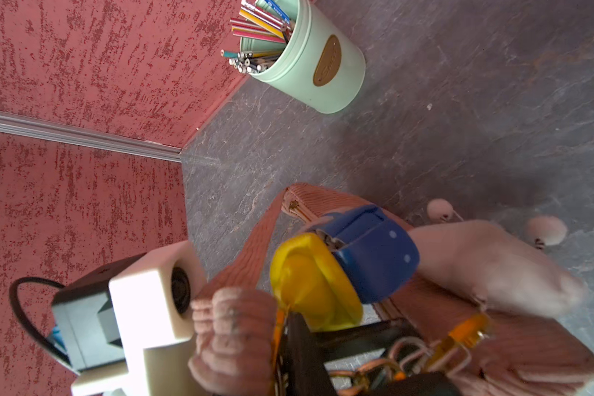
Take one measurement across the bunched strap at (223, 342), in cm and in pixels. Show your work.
Actual span: about 2.4 cm
Edges: (196, 341), (271, 346)
Span in the image = sqrt((271 - 196)^2 + (346 - 341)^2) = 75 px
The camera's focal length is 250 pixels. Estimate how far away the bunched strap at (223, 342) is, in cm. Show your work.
Distance = focal length * actual span / span in the image = 250 * 2.4 / 75 = 8.0 cm
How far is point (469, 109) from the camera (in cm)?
27.7
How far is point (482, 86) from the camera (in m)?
0.27
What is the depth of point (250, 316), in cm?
7.8
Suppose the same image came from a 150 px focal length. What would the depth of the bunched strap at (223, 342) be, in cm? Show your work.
Distance = focal length * actual span / span in the image = 150 * 2.4 / 75 = 4.8 cm
